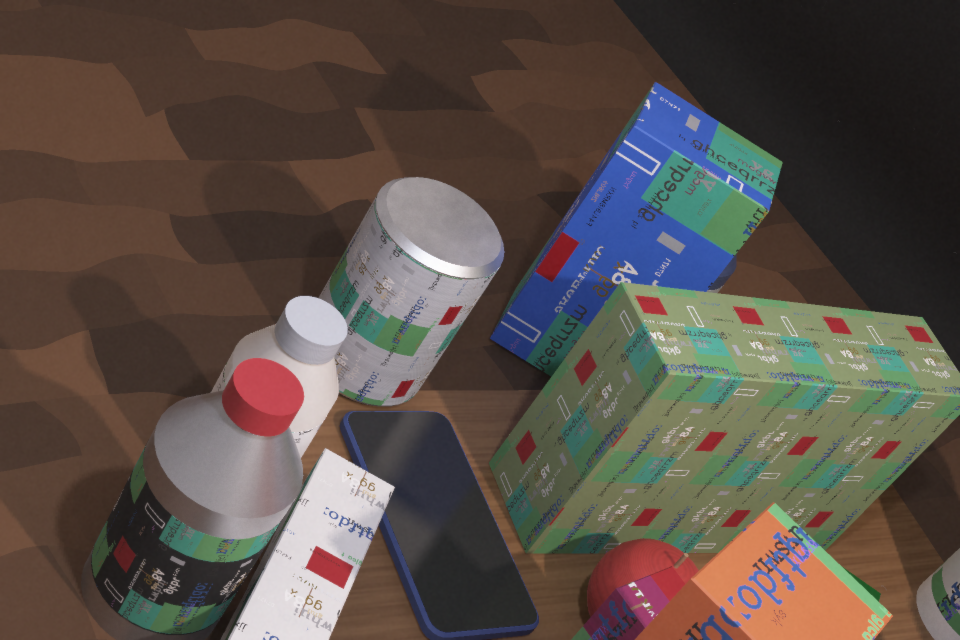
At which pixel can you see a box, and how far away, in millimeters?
(642, 224), 869 millimeters

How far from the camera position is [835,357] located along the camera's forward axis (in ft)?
2.69

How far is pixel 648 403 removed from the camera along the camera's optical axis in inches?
29.64

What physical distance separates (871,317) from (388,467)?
28.3 centimetres

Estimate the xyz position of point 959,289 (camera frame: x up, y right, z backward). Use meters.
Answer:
(0.024, 0.380, -1.234)

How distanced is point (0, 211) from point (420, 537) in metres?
0.28

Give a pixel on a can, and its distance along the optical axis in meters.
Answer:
[408,286], 0.790 meters

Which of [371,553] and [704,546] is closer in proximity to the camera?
[371,553]

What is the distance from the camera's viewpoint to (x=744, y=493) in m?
0.85

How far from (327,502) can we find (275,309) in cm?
18.5

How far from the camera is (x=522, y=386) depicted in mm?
928

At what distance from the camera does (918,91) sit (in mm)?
1248

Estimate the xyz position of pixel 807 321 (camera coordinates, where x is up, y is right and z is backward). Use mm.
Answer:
(-1, 175, -832)

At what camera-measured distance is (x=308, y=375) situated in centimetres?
69.7

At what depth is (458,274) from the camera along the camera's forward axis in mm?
786

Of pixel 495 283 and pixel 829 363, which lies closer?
pixel 829 363

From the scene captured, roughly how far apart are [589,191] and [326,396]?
0.765 feet

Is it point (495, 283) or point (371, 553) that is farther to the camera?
point (495, 283)

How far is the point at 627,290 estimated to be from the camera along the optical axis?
77.2 centimetres
